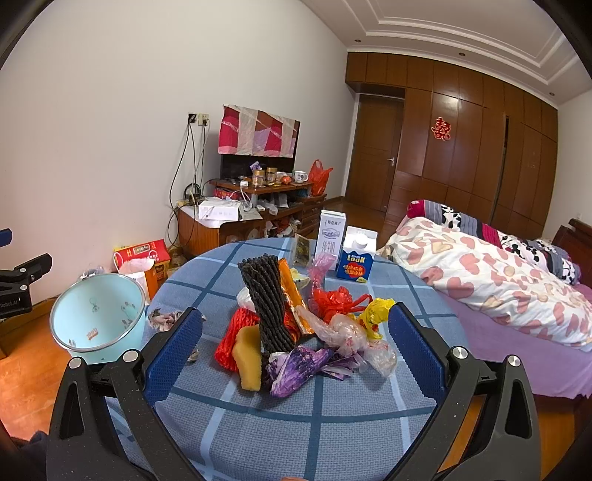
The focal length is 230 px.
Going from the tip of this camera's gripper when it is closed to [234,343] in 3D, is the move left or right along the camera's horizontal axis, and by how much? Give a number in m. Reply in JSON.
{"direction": "left", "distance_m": 0.075}

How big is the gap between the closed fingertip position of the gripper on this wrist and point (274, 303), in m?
0.125

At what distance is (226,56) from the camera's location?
1303mm

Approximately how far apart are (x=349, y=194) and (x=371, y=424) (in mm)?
4217

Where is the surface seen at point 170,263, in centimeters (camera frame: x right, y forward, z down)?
(-87.2, 145.7, 14.3)

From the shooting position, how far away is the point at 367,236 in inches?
18.79

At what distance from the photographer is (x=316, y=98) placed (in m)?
2.491

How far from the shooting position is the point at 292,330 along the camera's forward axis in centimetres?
31.5

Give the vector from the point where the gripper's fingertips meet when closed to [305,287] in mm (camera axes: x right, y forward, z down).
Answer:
(22, 298, 47)

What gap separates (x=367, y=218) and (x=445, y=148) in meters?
1.647

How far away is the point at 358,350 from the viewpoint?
25.9 centimetres

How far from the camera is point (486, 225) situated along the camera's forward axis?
1.282 metres

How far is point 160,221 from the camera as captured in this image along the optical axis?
1403 millimetres

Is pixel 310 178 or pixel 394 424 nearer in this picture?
pixel 394 424

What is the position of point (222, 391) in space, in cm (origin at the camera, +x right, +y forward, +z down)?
(-8.2, 21.7, 17.3)

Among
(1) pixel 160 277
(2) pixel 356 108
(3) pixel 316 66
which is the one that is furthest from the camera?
(2) pixel 356 108

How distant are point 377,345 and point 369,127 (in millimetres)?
4103

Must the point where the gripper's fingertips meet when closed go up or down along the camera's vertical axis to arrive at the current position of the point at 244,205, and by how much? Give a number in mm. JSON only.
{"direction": "up", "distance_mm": 287}

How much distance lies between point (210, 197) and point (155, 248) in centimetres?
59.6

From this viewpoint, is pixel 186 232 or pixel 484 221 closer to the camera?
pixel 186 232

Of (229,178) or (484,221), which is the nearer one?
(229,178)

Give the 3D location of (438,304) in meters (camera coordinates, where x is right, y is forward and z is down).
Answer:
(0.315, 0.409, 0.131)

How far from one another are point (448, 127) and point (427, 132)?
0.336 m

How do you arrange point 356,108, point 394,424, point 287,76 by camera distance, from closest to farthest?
point 394,424 < point 287,76 < point 356,108

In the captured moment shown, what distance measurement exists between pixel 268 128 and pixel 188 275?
1662mm

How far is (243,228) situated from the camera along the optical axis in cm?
148.3

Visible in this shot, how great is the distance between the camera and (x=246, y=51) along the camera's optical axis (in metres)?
1.413
